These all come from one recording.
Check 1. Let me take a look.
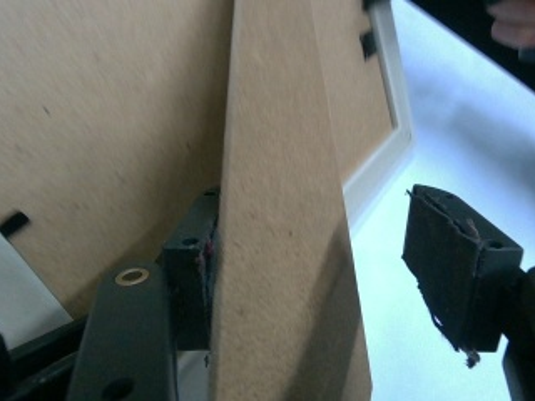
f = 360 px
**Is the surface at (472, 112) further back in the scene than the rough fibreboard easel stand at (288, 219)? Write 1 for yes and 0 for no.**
1

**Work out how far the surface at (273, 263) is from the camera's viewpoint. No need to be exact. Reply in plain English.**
Depth: 0.08 metres.

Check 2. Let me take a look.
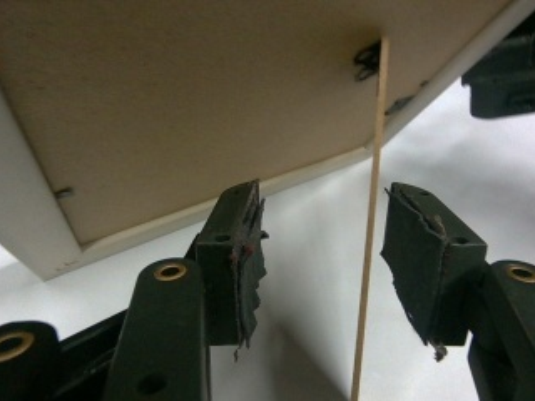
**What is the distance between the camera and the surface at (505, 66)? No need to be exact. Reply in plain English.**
Depth: 0.23 metres.

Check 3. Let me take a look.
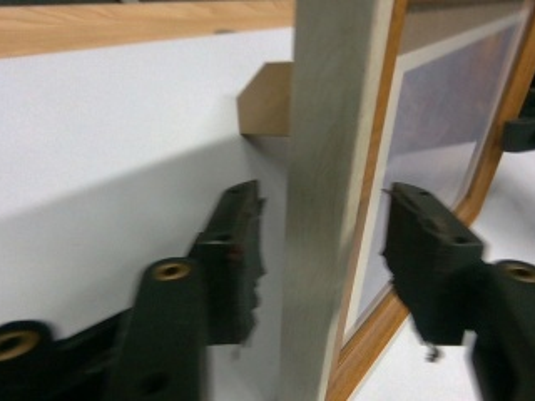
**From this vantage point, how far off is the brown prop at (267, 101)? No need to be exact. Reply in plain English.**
It's about 0.27 metres away.

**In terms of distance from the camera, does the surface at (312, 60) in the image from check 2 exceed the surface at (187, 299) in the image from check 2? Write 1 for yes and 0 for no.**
1

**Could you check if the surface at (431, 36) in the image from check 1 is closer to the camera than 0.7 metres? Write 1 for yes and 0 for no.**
1

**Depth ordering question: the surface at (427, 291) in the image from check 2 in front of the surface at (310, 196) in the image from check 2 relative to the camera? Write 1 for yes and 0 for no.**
1

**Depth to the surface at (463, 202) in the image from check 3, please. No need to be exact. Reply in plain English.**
Maybe 0.26 metres.

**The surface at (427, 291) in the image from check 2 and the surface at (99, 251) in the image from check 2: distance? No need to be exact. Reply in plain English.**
roughly 0.18 metres

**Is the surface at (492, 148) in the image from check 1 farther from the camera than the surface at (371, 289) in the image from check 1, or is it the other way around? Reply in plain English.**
The farther one is the surface at (492, 148) in the image from check 1.

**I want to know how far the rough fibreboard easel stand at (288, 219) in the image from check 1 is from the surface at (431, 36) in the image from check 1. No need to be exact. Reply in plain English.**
It comes to 0.42 metres.

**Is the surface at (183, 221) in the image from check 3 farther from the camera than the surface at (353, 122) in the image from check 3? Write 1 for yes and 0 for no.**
1

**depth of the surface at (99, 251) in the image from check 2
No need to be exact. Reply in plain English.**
Approximately 0.20 metres.

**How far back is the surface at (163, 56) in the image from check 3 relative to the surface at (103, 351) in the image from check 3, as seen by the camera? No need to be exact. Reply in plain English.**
Depth difference is 0.26 metres.

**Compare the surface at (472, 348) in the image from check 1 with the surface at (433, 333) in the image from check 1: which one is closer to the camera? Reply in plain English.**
The surface at (472, 348) in the image from check 1 is nearer.

